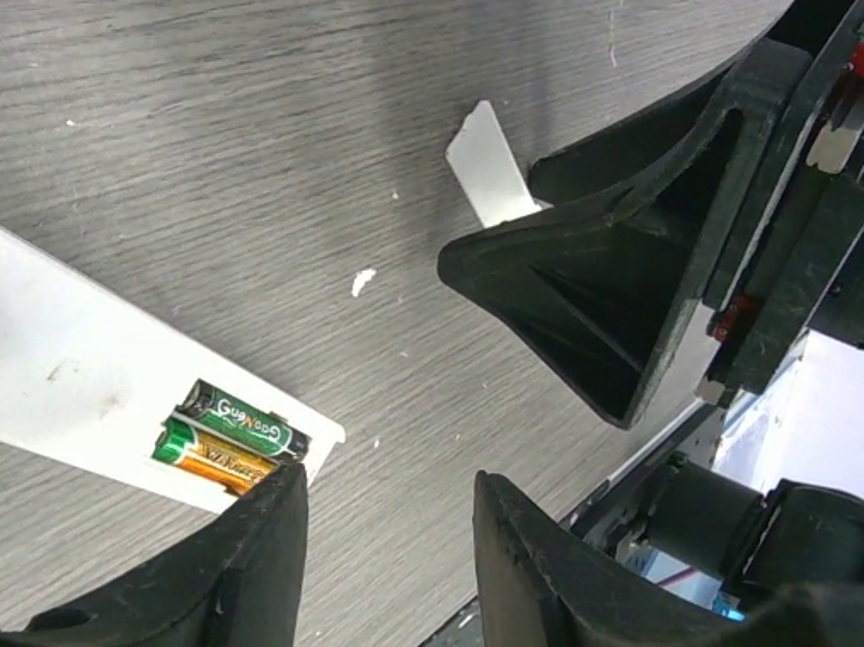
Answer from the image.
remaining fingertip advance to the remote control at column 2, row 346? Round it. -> about 0.01 meters
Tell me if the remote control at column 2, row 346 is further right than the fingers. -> no
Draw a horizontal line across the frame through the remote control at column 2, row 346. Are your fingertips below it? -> yes
